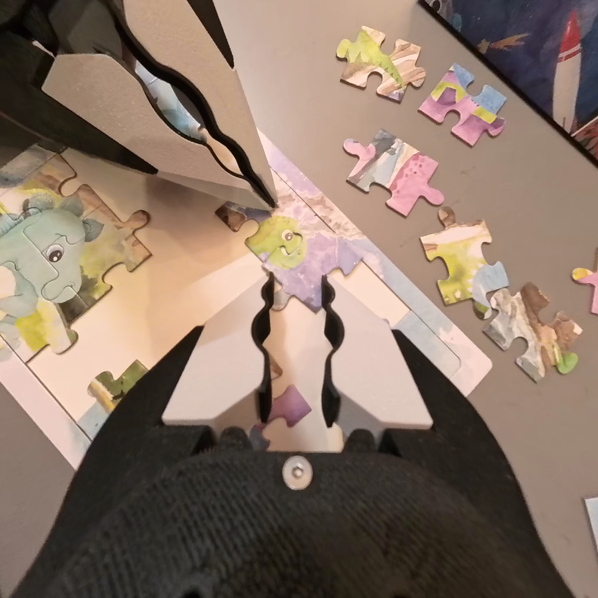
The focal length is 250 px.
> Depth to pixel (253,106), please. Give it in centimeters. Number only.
17.1
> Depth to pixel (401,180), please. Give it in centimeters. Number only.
16.9
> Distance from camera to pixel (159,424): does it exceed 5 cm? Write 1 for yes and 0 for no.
1
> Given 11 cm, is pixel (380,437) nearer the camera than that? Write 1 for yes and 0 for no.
1
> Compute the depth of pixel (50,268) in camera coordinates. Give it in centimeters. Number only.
15.2
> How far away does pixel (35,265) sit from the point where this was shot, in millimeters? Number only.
151
